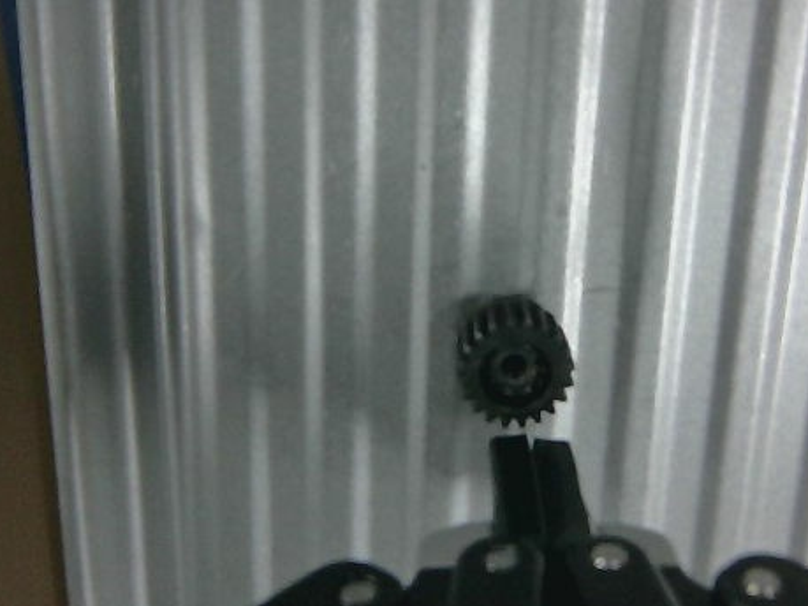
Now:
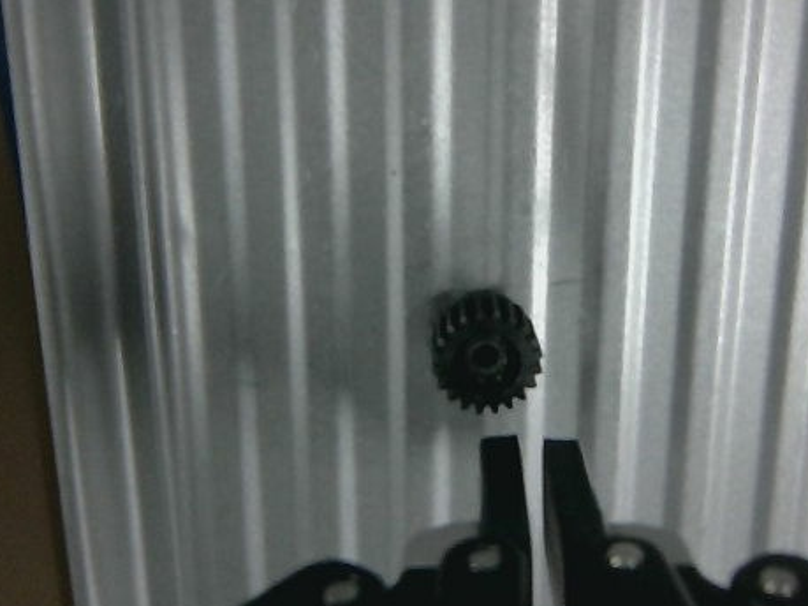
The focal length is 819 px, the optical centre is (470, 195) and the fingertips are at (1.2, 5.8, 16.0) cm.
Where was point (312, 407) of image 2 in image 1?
[327, 412]
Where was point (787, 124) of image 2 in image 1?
out of view
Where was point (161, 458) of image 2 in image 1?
[166, 461]
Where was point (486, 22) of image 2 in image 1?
[528, 8]
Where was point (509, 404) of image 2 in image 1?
[537, 418]
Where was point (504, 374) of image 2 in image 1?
[533, 386]
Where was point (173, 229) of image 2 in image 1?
[187, 220]
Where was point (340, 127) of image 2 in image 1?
[368, 116]
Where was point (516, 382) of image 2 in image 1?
[546, 394]
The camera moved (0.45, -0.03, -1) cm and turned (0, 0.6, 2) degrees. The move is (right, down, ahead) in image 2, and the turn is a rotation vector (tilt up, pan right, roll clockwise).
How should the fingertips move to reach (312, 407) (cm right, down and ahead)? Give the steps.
Same point in image 1: (327, 412)
Lens distortion: small
With the camera's turn undone = (327, 412) rotated by (0, -0.6, -2) degrees = (326, 417)
Shift in x = 326 - 312 = 14 px
Pixels from centre = 326 - 470 = -144 px
Depth = (focal length * move right - pixels from centre * move ahead) / shift = (819 * 0.45 - (-144) * (-1)) / 14 = (368.55 - 144) / 14 = 224.55 / 14 = 16.0 cm
Right of the camera = (x - centre x) * depth / focal length = (312 - 470) * 16.0 / 819 = -3.1 cm
Down from the camera = (y - centre y) * depth / focal length = (407 - 195) * 16.0 / 819 = 4.1 cm
Offset = (right, down, depth) - fingertips = (-3.1, 4.1, 16.0) - (1.2, 5.8, 16.0) = (-4.3, -1.7, 0.0) cm
Would the fingertips close on that exact spot? maybe
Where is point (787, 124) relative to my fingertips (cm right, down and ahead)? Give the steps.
Same point in image 1: out of view, so can't triangulate
Estimated depth ≈ 16.1 cm
Right of the camera = (x - centre x) * depth / focal length = (787 - 470) * 16.1 / 819 = 6.2 cm
Down from the camera = (y - centre y) * depth / focal length = (124 - 195) * 16.1 / 819 = -1.4 cm
Offset = (right, down, depth) - fingertips = (6.2, -1.4, 16.1) - (1.2, 5.8, 16.0) = (5.0, -7.2, 0.1) cm
Would the fingertips close on that exact spot? no
